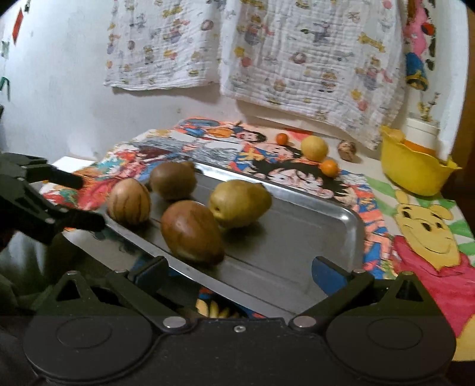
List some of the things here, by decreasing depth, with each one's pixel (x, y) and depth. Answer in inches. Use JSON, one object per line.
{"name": "small orange fruit", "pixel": [282, 139], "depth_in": 20.2}
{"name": "round brown fruit", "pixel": [346, 150], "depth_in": 18.2}
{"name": "round yellow fruit", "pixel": [314, 148], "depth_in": 17.0}
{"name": "white printed curtain", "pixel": [340, 63], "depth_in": 16.2}
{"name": "round yellow fruit", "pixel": [397, 135], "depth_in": 15.5}
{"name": "small orange fruit", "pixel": [329, 168], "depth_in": 14.9}
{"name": "yellow bowl", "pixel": [420, 173], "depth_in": 12.9}
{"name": "white plastic container", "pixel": [421, 135], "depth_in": 12.7}
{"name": "round brown fruit", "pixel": [172, 180], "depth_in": 10.6}
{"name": "round yellow fruit", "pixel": [235, 203], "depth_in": 8.9}
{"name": "striped brown fruit", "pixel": [128, 203], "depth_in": 8.6}
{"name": "metal tray", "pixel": [265, 269], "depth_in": 8.3}
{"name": "round brown fruit", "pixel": [191, 232], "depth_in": 7.2}

